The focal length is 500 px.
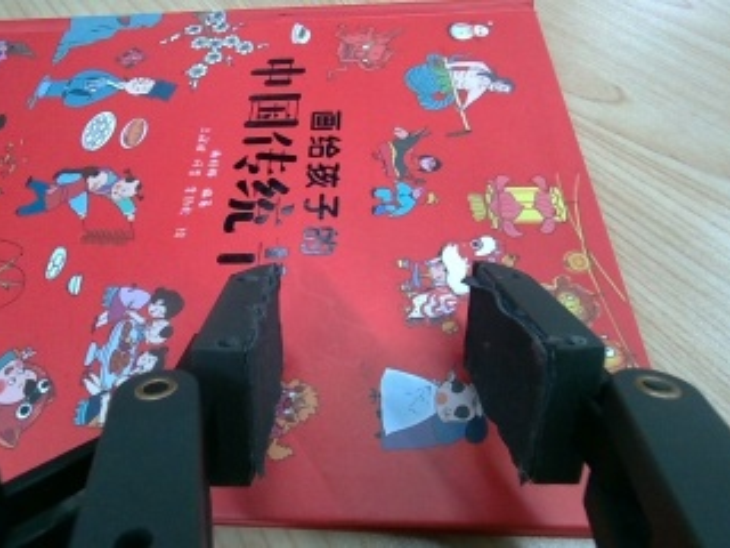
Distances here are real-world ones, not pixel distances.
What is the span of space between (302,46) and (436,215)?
0.086 meters

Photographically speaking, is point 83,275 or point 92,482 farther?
point 83,275

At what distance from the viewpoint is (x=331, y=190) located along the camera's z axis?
13.7 centimetres

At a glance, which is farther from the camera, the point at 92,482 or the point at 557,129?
the point at 557,129

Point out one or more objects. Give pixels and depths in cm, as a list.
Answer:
- red cover (192, 181): 13.9 cm

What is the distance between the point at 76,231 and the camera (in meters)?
0.131

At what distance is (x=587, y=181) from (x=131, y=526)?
0.134m

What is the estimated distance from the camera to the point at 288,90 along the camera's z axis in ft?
0.525

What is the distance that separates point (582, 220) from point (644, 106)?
0.068 metres

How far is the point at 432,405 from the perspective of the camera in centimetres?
10.6

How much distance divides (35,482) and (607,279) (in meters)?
0.120

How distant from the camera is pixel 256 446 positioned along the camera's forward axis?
0.071 metres

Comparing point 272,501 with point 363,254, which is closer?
point 272,501

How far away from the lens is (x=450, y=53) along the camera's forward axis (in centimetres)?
16.9

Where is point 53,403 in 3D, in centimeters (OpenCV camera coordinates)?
(-7.0, 2.9, 10.6)

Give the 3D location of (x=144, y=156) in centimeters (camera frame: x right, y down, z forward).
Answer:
(-6.6, -3.5, 14.5)

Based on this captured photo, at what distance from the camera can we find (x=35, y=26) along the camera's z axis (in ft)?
0.601

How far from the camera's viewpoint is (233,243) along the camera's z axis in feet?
0.421
